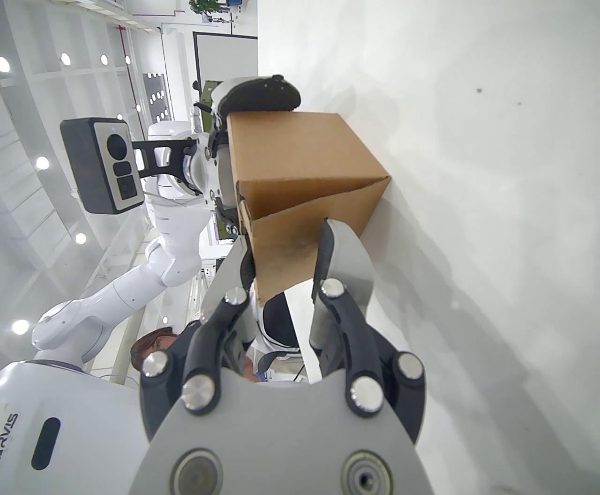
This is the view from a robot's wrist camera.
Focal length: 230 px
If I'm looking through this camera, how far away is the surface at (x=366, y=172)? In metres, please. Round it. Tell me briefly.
In this image, the depth of the surface at (x=366, y=172) is roughly 0.11 metres.
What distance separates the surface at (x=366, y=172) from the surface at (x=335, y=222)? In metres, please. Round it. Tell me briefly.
Measured in 3D, the distance from the surface at (x=366, y=172) to the surface at (x=335, y=222) is 0.03 metres.
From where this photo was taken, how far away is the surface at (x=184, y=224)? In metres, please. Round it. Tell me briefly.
In this image, the depth of the surface at (x=184, y=224) is roughly 0.41 metres.
